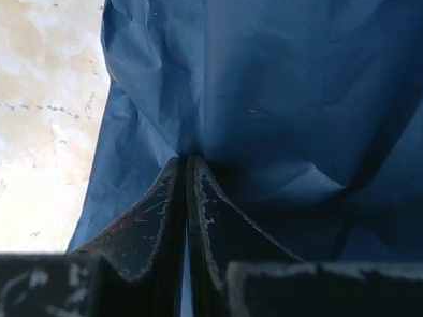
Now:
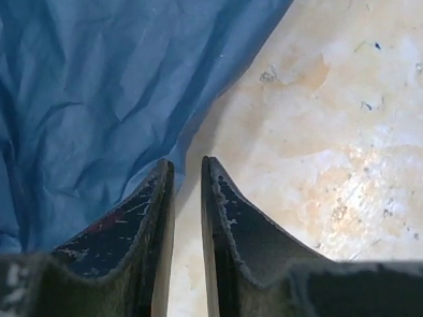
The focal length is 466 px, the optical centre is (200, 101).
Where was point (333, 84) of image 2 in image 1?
out of view
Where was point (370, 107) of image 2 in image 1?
out of view
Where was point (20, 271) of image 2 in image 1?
on the gripper
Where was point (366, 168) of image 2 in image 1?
out of view
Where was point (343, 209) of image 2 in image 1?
out of view
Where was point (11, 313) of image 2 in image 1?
on the gripper
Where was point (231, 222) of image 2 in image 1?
on the gripper
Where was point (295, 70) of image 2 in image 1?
out of view
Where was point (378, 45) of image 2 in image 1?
out of view
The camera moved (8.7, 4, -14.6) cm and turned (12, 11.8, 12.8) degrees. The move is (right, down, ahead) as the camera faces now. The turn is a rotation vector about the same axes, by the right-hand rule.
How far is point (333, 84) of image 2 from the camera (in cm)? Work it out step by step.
Match in image 1: out of view, so can't triangulate
Estimated depth ≈ 26.2 cm
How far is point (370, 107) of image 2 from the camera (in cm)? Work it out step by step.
Match in image 1: out of view, so can't triangulate
Estimated depth ≈ 26.0 cm
